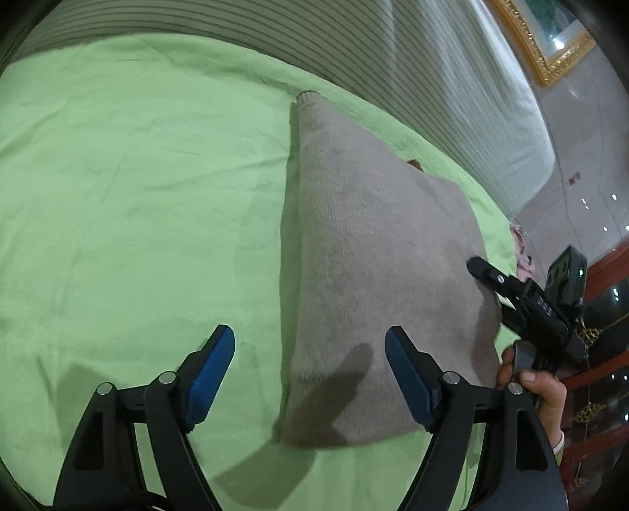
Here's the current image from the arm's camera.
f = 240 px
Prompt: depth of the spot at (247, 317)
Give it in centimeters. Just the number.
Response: 15

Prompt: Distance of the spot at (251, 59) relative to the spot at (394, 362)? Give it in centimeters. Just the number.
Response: 32

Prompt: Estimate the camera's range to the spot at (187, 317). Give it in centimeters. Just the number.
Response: 13

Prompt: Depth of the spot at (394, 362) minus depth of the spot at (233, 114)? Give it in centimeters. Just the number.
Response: -10

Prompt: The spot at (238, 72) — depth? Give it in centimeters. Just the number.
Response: 21

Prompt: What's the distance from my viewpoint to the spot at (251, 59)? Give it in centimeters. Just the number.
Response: 21

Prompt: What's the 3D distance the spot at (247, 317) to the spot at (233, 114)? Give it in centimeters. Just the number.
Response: 19

